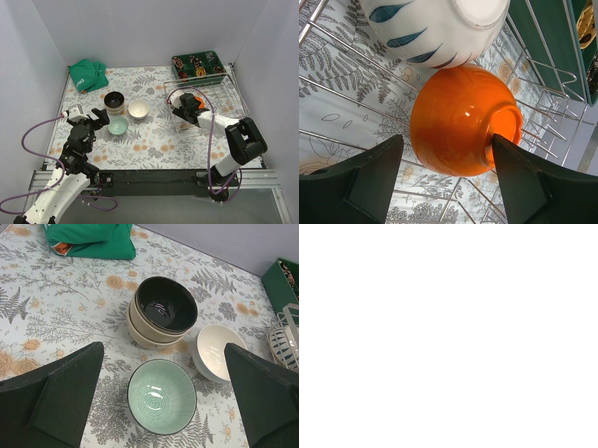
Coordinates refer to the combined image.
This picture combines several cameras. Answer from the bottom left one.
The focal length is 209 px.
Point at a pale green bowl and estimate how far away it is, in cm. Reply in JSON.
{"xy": [162, 403], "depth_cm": 36.0}
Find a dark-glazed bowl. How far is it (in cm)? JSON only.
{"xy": [163, 305], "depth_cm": 39.4}
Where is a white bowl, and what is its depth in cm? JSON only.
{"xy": [217, 352], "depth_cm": 44.1}
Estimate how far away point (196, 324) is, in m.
0.492
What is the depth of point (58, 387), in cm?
8.9
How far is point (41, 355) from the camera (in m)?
0.332
